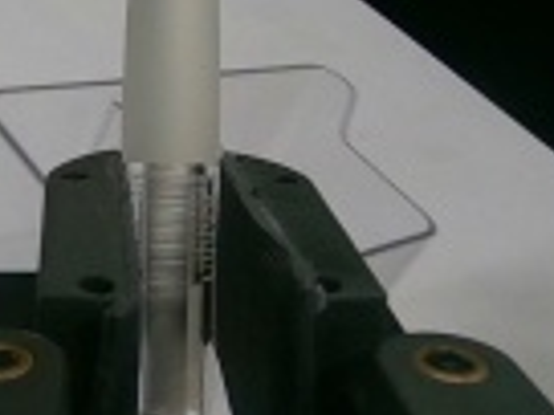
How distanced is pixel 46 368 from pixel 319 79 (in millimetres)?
216

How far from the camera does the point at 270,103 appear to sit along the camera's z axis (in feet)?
0.888

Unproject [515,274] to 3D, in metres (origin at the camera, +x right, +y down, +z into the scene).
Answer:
(0.112, 0.033, 0.455)

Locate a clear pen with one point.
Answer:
(173, 42)

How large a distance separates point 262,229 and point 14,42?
1.141 feet

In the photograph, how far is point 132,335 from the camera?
0.263 ft

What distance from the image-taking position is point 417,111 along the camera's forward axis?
55.7 centimetres

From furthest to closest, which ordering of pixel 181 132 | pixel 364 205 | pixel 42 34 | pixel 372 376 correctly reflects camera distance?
pixel 42 34 > pixel 364 205 > pixel 181 132 > pixel 372 376

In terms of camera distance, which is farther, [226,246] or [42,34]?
[42,34]

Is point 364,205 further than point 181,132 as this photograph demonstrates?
Yes

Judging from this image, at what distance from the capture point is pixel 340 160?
28.3cm

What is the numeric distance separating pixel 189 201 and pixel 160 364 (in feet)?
0.061

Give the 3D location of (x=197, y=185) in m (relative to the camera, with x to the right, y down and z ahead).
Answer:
(-0.009, -0.003, 0.101)

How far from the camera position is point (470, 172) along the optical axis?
52.2cm

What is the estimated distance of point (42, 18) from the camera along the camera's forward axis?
1.435 feet

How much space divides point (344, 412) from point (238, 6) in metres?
0.499

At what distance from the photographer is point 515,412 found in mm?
70

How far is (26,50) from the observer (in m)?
0.407
